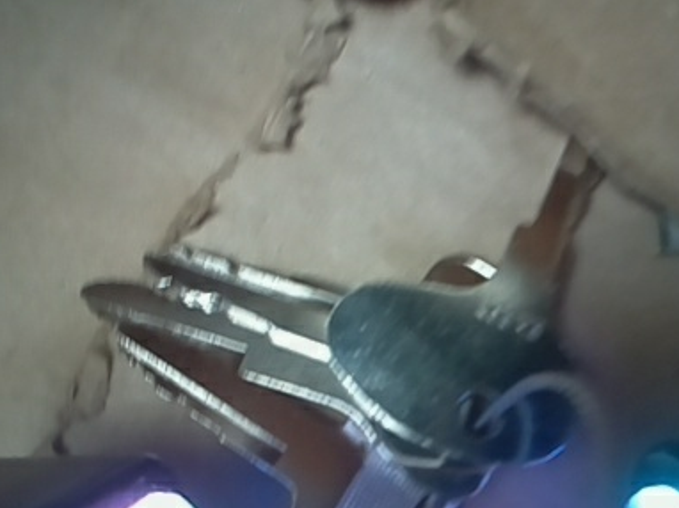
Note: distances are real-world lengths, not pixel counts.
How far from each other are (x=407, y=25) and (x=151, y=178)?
0.043 meters

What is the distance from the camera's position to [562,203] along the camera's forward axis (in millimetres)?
78

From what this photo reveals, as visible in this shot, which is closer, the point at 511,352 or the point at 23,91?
the point at 511,352

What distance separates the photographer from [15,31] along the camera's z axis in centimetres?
9.4

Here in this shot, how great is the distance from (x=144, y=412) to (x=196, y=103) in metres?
0.045

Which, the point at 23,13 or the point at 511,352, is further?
the point at 23,13

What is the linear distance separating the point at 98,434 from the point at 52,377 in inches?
0.43

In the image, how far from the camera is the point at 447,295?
7.6cm

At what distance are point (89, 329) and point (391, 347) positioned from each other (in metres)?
0.044

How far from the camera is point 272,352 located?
0.080 metres

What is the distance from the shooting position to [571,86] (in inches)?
3.14

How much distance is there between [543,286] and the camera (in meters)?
0.077

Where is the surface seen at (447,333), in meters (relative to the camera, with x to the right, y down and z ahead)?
(0.014, 0.010, 0.074)

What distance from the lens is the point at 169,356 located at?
0.271 feet

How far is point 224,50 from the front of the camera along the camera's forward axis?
8.9 cm

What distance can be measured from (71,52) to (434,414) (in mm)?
76

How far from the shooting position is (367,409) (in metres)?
0.074

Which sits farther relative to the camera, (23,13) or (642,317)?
(23,13)

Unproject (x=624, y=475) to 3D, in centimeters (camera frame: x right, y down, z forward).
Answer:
(3.7, 2.9, 7.2)

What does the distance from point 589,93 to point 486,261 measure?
28mm

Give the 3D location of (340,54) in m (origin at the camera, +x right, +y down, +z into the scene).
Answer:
(0.000, -0.029, 0.086)
